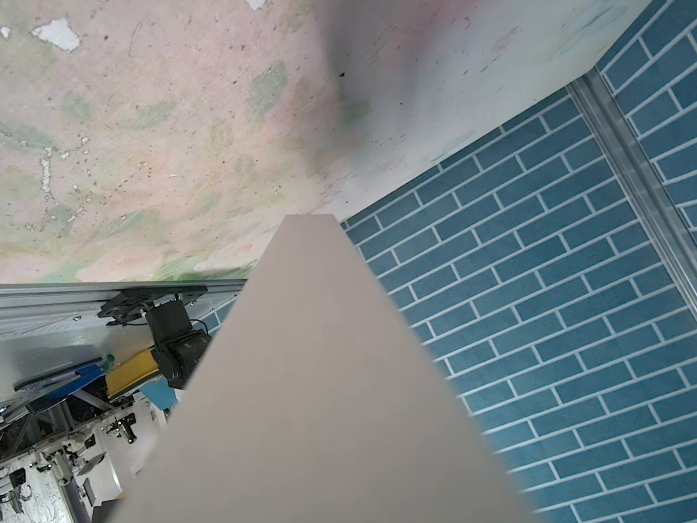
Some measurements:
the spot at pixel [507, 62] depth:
17.3 inches
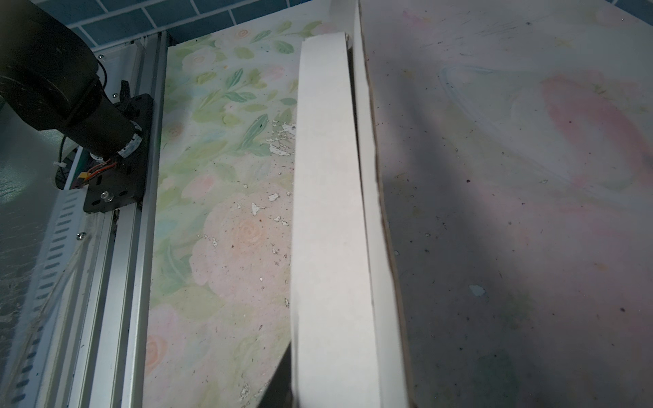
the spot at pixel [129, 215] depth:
11.3 inches
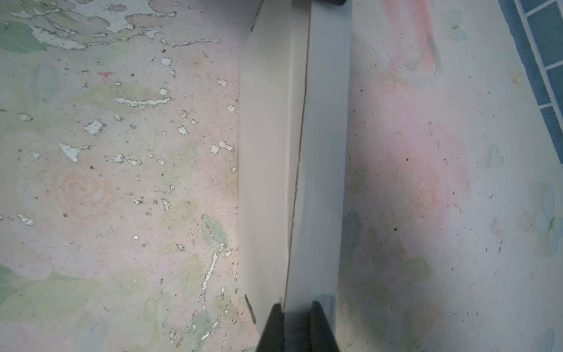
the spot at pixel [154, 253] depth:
7.5 inches
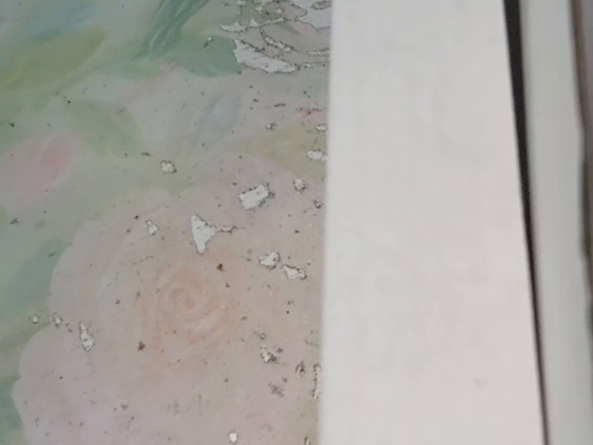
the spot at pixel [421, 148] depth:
3.3 inches
